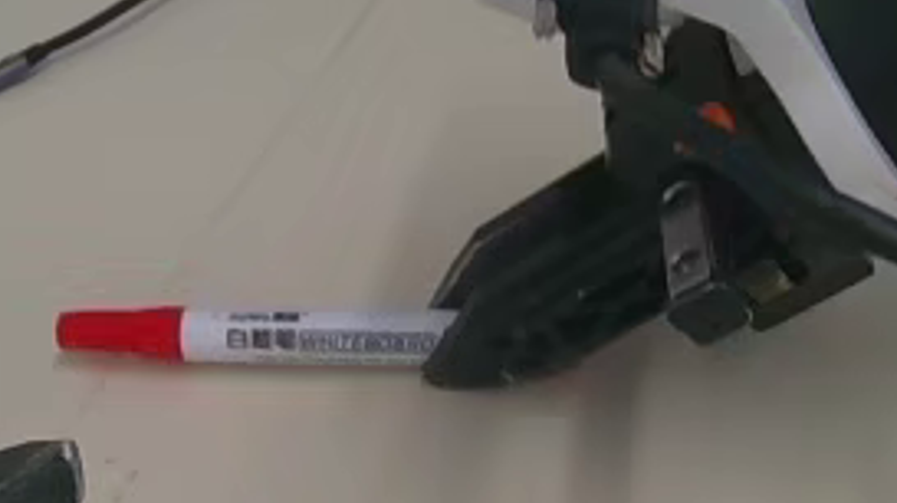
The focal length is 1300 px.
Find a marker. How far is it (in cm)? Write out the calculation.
Location: (162, 333)
Edge pixels: (57, 334), (438, 338)
Size in pixels = sqrt((438 - 57)**2 + (338 - 334)**2) = 381 px
Actual size ~ 9.4 cm
Distance = focal length * actual size / size in pixels = 1300 * 9.4 / 381 = 32.1 cm
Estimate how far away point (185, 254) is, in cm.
35.2
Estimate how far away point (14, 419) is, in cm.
30.7
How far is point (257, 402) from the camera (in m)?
0.308
